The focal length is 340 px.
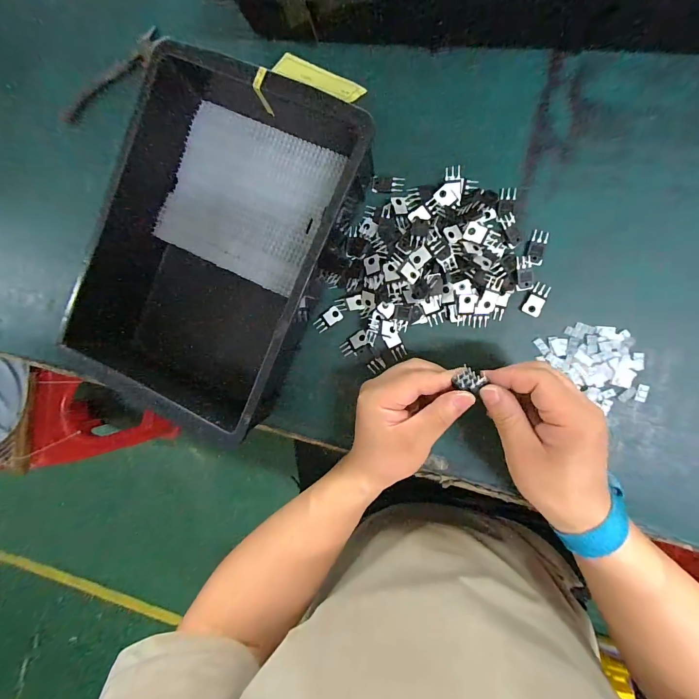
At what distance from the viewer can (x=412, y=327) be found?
1.097 ft

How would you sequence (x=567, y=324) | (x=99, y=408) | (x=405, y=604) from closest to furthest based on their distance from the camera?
(x=405, y=604) < (x=567, y=324) < (x=99, y=408)

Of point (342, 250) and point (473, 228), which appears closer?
point (473, 228)

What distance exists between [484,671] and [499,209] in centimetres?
35.7

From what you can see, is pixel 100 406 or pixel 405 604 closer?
pixel 405 604

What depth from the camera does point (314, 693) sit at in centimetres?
21.1

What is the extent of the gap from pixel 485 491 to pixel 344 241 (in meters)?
0.288

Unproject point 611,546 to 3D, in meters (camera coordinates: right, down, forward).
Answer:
(0.184, 0.138, 0.240)

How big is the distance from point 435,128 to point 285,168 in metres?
0.150

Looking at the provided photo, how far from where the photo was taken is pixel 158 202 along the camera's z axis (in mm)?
337

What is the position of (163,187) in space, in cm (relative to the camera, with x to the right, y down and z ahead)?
(-18.3, -15.9, 33.6)

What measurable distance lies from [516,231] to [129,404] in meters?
1.141

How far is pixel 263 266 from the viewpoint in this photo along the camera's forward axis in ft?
1.085

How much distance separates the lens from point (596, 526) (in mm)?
244

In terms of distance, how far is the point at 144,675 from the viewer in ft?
0.843

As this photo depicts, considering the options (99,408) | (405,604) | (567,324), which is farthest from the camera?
(99,408)

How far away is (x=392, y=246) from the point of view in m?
0.319

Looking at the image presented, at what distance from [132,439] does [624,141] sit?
1.320 meters

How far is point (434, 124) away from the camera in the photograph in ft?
1.086

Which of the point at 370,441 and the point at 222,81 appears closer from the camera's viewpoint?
the point at 370,441

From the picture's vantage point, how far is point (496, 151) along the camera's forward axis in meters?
0.321

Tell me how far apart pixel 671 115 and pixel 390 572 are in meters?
0.478

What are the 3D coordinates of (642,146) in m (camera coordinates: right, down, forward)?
(0.259, -0.180, 0.302)
